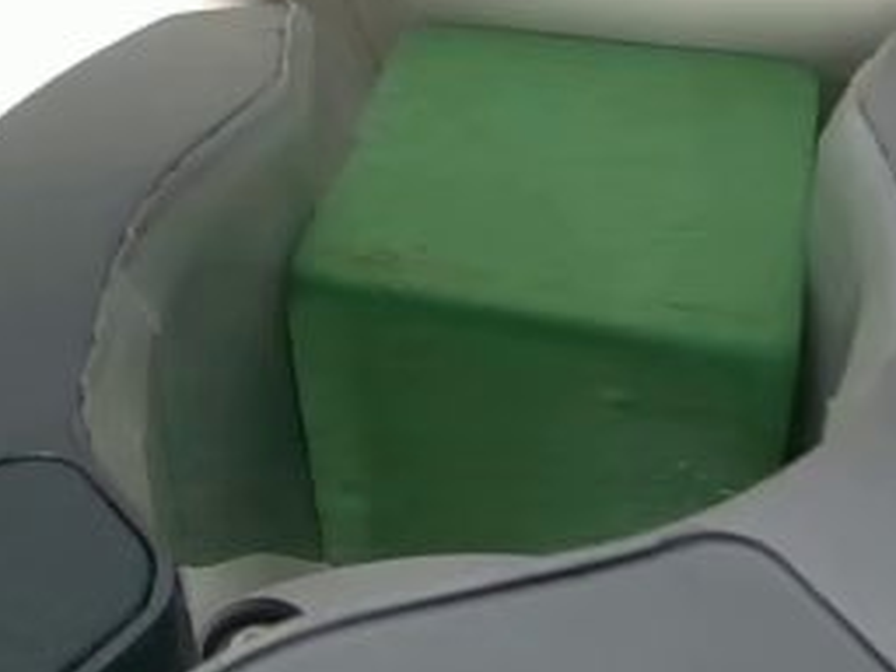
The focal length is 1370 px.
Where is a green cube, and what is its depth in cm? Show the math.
Location: (551, 250)
Edge pixels: (290, 286), (800, 326)
Apparent size = sqrt((800 - 290)**2 + (326 - 286)**2) = 512 px
Actual size ~ 3.9 cm
Depth = focal length * actual size / apparent size = 1370 * 3.9 / 512 = 10.4 cm
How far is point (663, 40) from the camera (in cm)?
13.2
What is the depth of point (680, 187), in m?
0.113
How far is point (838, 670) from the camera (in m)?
0.056
